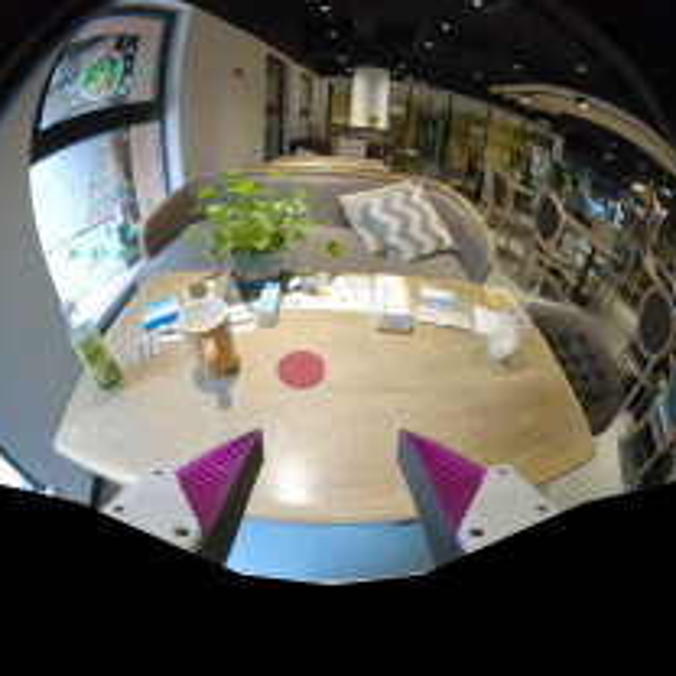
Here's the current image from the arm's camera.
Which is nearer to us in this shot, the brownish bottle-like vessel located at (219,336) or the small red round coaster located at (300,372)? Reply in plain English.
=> For the brownish bottle-like vessel located at (219,336) versus the small red round coaster located at (300,372), closer to the camera is the brownish bottle-like vessel.
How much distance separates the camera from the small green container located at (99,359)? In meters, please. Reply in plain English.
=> The small green container located at (99,359) has a depth from the camera of 0.379 m.
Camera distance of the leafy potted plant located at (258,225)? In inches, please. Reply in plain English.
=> The leafy potted plant located at (258,225) lies at roughly 22.4 in from the camera.
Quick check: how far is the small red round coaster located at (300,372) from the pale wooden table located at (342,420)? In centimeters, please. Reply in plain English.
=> Between the small red round coaster located at (300,372) and the pale wooden table located at (342,420), the distance is 12.8 cm.
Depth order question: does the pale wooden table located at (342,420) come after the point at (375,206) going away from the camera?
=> no
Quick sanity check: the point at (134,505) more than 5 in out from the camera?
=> no
